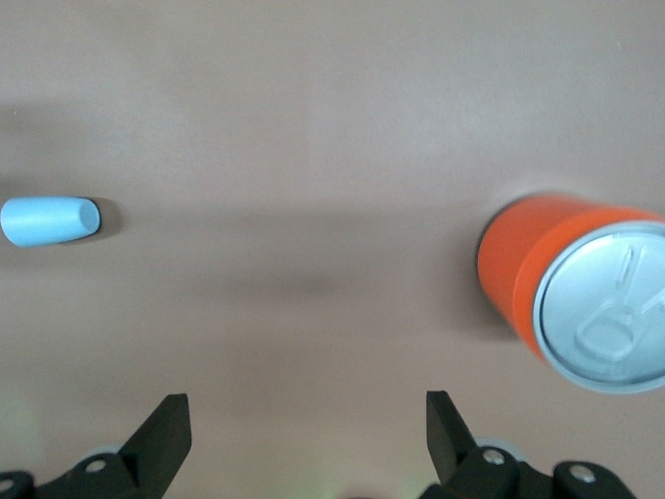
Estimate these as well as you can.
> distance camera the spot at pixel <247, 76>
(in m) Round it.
about 0.56 m
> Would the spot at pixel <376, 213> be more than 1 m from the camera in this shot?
no
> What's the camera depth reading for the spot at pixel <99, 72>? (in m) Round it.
about 0.58 m
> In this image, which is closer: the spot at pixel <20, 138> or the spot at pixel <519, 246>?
the spot at pixel <519, 246>
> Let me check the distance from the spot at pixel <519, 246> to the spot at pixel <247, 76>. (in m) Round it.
about 0.42 m
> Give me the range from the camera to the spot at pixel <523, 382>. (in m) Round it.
about 0.61 m
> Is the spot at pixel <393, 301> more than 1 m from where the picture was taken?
no
